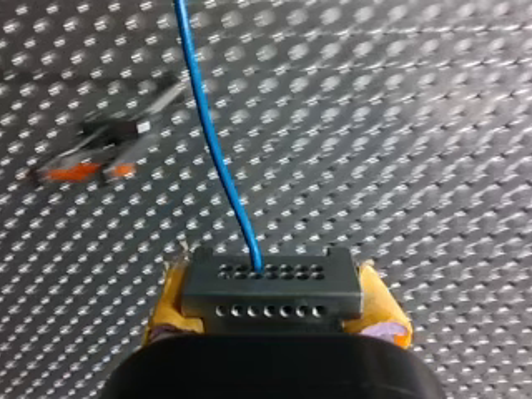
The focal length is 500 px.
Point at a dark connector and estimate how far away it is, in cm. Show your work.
Position in the image: (270, 281)
Opposite edges: (182, 289), (360, 291)
Size in pixels = √((360 - 182)² + (291 - 289)²) = 178 px
Actual size ≈ 4.1 cm
Distance from the camera = focal length · actual size / size in pixels = 500 · 4.1 / 178 = 11.5 cm
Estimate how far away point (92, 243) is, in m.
0.383
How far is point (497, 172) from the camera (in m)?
0.334
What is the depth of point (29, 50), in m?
0.324
